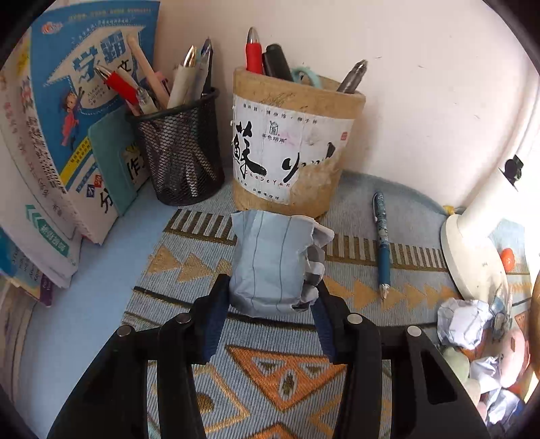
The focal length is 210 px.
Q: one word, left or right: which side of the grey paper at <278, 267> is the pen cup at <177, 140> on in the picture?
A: left
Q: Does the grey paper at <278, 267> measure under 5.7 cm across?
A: yes
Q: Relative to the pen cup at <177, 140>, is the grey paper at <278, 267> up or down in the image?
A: down
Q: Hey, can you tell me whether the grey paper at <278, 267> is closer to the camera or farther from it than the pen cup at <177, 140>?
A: closer
